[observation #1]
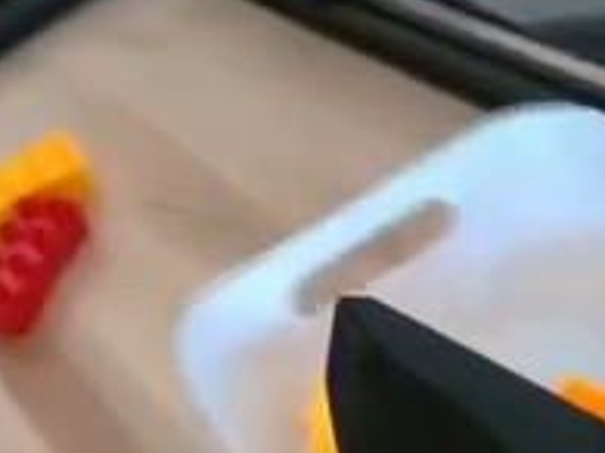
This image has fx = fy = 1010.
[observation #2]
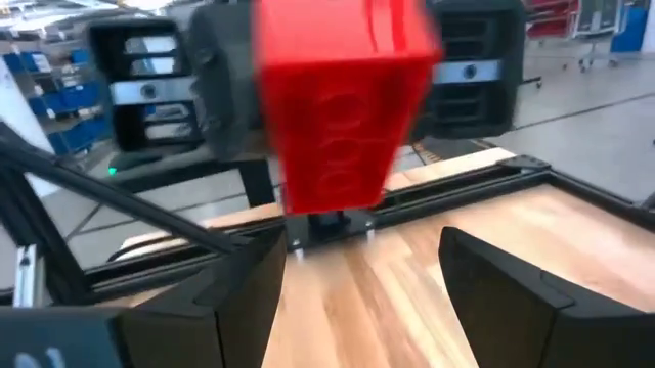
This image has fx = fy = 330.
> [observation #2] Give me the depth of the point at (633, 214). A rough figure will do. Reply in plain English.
Roughly 41 cm from the viewpoint.
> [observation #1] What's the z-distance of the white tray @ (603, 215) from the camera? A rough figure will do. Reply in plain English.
About 32 cm from the camera.
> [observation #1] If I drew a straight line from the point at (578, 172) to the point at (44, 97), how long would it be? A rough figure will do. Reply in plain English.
It's about 31 cm.
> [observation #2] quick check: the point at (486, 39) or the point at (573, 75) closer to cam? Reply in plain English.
Looks like the point at (486, 39).
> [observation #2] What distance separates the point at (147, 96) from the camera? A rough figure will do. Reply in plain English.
About 14 cm from the camera.
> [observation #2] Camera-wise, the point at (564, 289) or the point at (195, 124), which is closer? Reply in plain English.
The closer one is the point at (564, 289).
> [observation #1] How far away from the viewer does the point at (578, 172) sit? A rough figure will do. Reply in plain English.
Around 31 cm.
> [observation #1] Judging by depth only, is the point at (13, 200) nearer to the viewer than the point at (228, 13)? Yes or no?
yes
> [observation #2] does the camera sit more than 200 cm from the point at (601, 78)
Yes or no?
yes
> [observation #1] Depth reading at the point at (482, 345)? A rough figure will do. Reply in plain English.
About 34 cm from the camera.
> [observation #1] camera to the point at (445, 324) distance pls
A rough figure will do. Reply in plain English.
33 cm.
